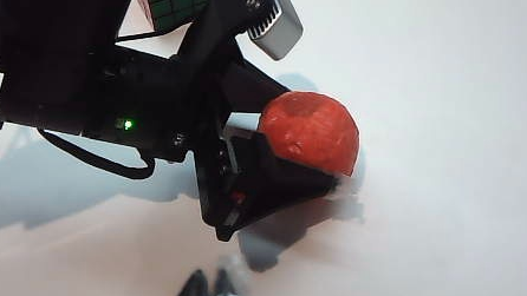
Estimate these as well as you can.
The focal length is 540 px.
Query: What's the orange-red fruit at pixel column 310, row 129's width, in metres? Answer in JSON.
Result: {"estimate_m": 0.065}
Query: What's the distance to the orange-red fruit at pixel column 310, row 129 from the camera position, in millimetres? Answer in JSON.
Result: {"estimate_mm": 333}
